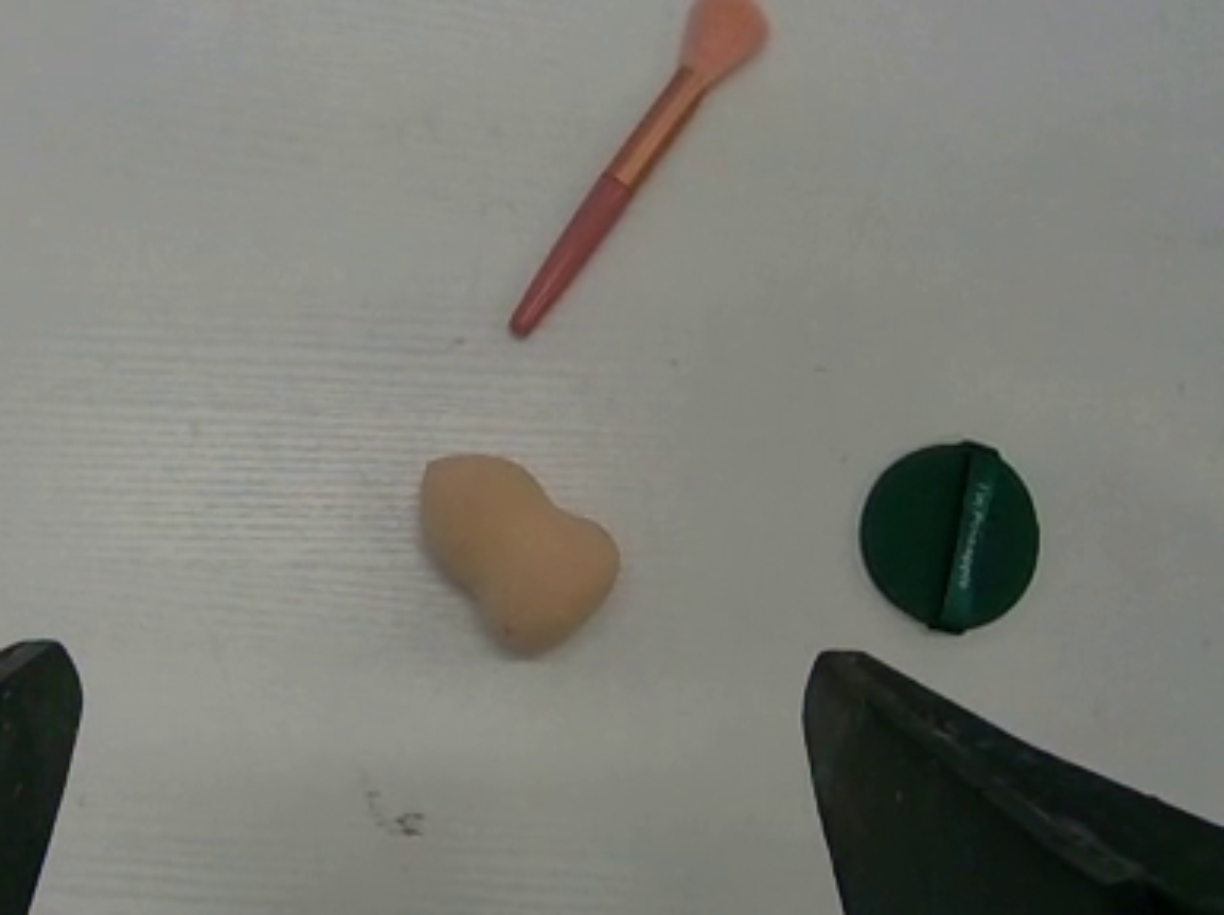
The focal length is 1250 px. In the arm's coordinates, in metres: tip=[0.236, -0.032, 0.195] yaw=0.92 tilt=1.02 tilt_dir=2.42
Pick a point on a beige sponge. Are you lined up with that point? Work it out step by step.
Beige sponge: pixel (519, 551)
Spot straight below the gripper: (387, 683)
Error right in the image ≈ 0.031 m
Error up in the image ≈ 0.031 m
Image right, in the arm's axes = (cos(yaw), sin(yaw)) = (cos(0.92), sin(0.92)) = (0.606, 0.796)
Image up, in the arm's axes = (-sin(yaw), cos(yaw)) = (-0.796, 0.606)
Move = error right * image right + error up * image up = 0.031 * (0.606, 0.796) + 0.031 * (-0.796, 0.606) = (-0.006, 0.043) m
New position = tip + move = (0.236, -0.032) + (-0.006, 0.043) = (0.230, 0.011) m
Length of the move = sqrt((-0.006)^2 + 0.043^2) = 0.043 m
Lined up (within 0.02 m)? 0.043 >= 0.02, so no
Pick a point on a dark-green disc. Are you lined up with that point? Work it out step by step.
Dark-green disc: pixel (948, 535)
Spot straight below the gripper: (387, 683)
Error right in the image ≈ 0.154 m
Error up in the image ≈ 0.041 m
Image right, in the arm's axes = (cos(yaw), sin(yaw)) = (cos(0.92), sin(0.92)) = (0.606, 0.796)
Image up, in the arm's axes = (-sin(yaw), cos(yaw)) = (-0.796, 0.606)
Move = error right * image right + error up * image up = 0.154 * (0.606, 0.796) + 0.041 * (-0.796, 0.606) = (0.061, 0.147) m
New position = tip + move = (0.236, -0.032) + (0.061, 0.147) = (0.297, 0.115) m
Length of the move = sqrt(0.061^2 + 0.147^2) = 0.159 m
Lined up (within 0.02 m)? 0.159 >= 0.02, so no
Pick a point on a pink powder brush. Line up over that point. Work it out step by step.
Pink powder brush: pixel (634, 166)
Spot straight below the gripper: (387, 683)
Error right in the image ≈ 0.066 m
Error up in the image ≈ 0.141 m
Image right, in the arm's axes = (cos(yaw), sin(yaw)) = (cos(0.92), sin(0.92)) = (0.606, 0.796)
Image up, in the arm's axes = (-sin(yaw), cos(yaw)) = (-0.796, 0.606)
Move = error right * image right + error up * image up = 0.066 * (0.606, 0.796) + 0.141 * (-0.796, 0.606) = (-0.072, 0.138) m
New position = tip + move = (0.236, -0.032) + (-0.072, 0.138) = (0.164, 0.106) m
Length of the move = sqrt((-0.072)^2 + 0.138^2) = 0.156 m
Already lined up (within 0.02 m)? 0.156 >= 0.02, so no
